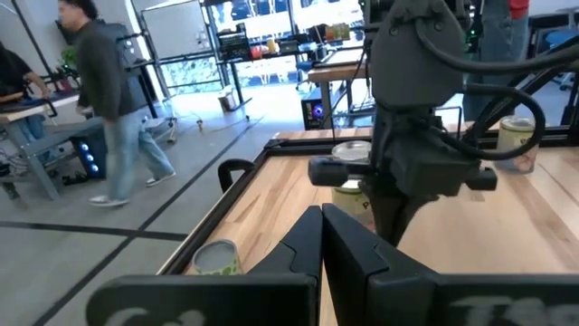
> Work out how far the surface at 243,121 is from the camera's viewpoint. I need it in meters. Return JSON.
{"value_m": 3.81}
> Distance from the surface at 118,65 to the surface at 210,82, in meters? Return JSON.
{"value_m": 2.81}
> is the surface at 165,140 further away than 2 meters from cam
Return JSON.
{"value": true}
> What distance separates the surface at 154,254 from the camera, in meters? Return JSON.
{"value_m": 1.77}
> Which is closest to the camera between the surface at 118,104 and the surface at 210,82? Return JSON.
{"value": "surface at 118,104"}
> Guess how far the surface at 118,65 is from the lens. I need it in meters. Return JSON.
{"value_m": 1.98}
